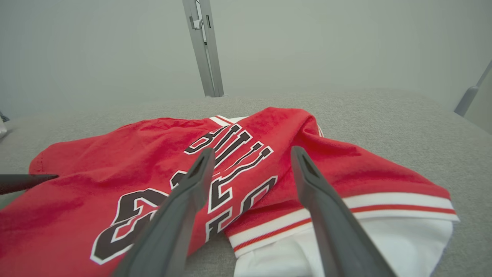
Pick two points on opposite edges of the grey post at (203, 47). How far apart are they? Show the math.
Real span ≈ 7.7 cm
Opposite edges: (193, 50), (216, 45)
Span in pixels = √((216 − 193)² + (50 − 45)²) = 24 px
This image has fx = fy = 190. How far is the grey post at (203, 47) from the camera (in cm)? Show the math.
Distance = focal length × real span / span in pixels = 190 × 7.7 / 24 = 61.0 cm
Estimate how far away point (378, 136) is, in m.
0.268
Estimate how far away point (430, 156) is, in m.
0.233
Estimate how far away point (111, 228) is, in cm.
16.3
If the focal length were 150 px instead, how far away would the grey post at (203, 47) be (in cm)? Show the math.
Distance = focal length × real span / span in pixels = 150 × 7.7 / 24 = 48.1 cm
